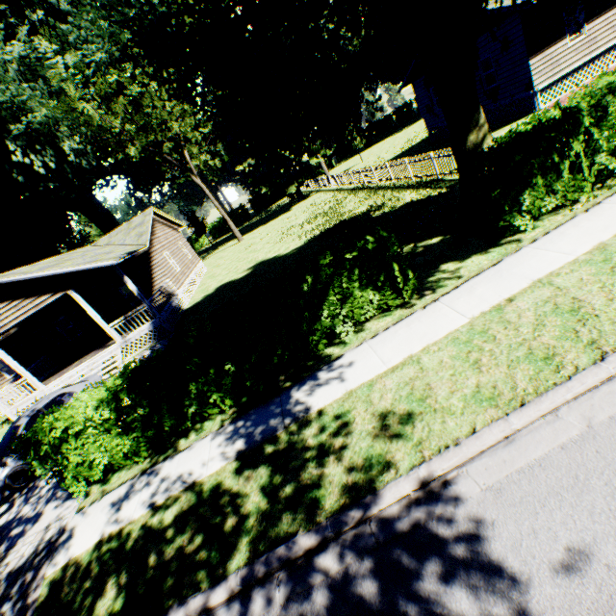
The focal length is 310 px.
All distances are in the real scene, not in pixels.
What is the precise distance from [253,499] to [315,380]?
2.47m

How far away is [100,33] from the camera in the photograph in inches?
1069

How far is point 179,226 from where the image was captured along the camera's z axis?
29500 mm

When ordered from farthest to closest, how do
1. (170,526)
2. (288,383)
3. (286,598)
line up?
(288,383) → (170,526) → (286,598)

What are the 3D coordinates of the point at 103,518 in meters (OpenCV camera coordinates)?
(-4.24, 4.36, 6.38)

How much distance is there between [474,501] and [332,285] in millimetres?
4611

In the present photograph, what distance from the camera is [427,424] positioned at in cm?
436

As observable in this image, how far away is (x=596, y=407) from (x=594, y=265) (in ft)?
9.58

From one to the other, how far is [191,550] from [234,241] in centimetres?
3879

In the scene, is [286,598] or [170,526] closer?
[286,598]

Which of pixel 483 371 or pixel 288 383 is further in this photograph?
pixel 288 383

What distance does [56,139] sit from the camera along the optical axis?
26938 millimetres

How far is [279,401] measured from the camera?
6.59 meters

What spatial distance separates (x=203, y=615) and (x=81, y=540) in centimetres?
398

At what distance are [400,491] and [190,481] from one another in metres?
4.18

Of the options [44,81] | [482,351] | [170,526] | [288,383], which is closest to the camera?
[482,351]

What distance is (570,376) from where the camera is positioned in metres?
3.91

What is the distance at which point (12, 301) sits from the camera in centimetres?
1497

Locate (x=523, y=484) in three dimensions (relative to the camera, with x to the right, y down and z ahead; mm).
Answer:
(2331, 1914, 3338)

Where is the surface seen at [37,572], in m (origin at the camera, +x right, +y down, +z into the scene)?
(-5.38, 5.25, 6.12)

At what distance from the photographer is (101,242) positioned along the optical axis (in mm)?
23141

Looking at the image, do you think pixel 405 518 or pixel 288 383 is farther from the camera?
pixel 288 383

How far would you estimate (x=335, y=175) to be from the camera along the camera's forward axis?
3045cm
